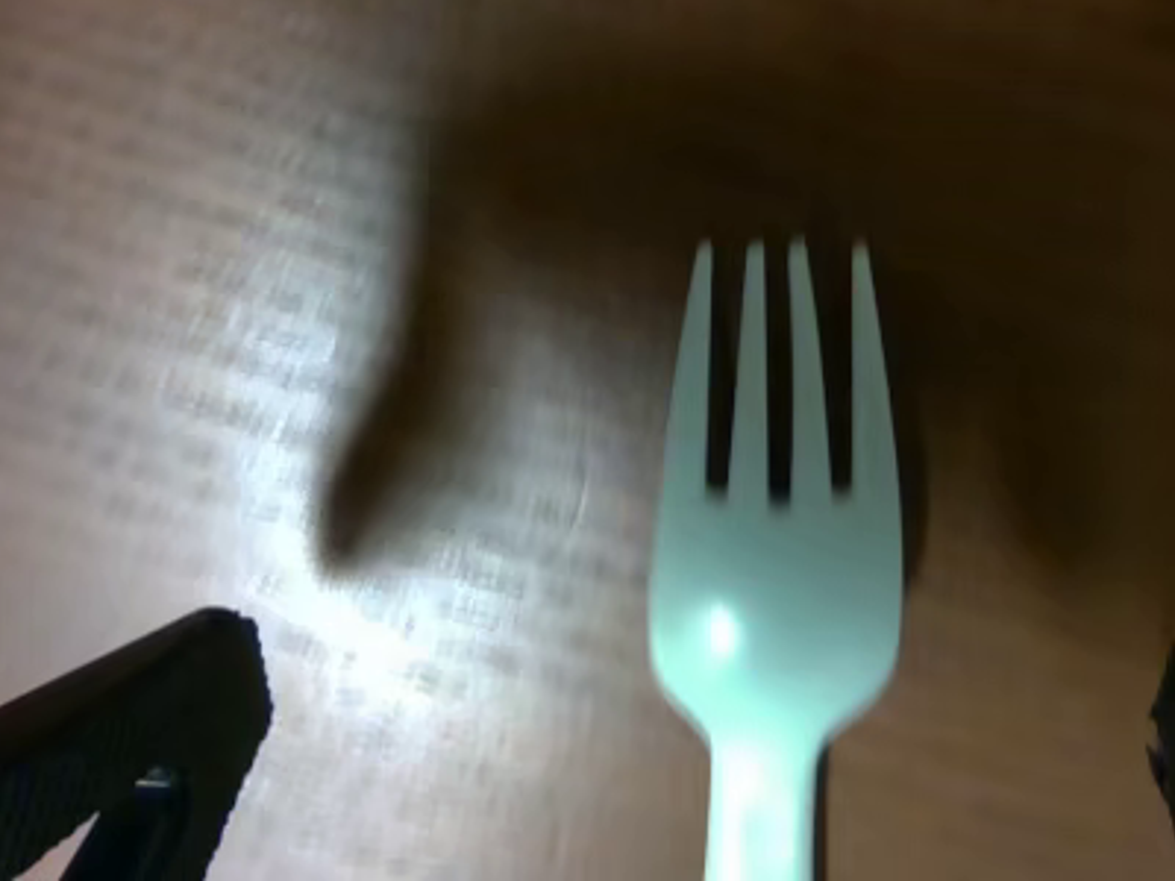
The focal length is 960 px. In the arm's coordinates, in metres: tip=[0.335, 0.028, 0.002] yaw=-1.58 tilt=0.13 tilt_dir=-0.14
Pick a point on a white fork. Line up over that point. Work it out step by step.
White fork: at (774, 571)
Going straight down, the gripper lands at: (700, 675)
Offset right in the image ≈ 0.008 m
Offset up in the image ≈ 0.011 m
Image right, in the arm's axes = (cos(yaw), sin(yaw)) = (cos(-1.58), sin(-1.58)) = (-0.009, -1.000)
Image up, in the arm's axes = (-sin(yaw), cos(yaw)) = (1.000, -0.009)
Move = offset right × image right + offset up × image up = 0.008 × (-0.009, -1.000) + 0.011 × (1.000, -0.009) = (0.011, -0.008) m
New position = tip + move = (0.335, 0.028) + (0.011, -0.008) = (0.346, 0.020) m
Length of the move = √(0.011² + (-0.008)²) = 0.014 m
Already lined up (within 0.02 m)? 0.014 < 0.02, so yes
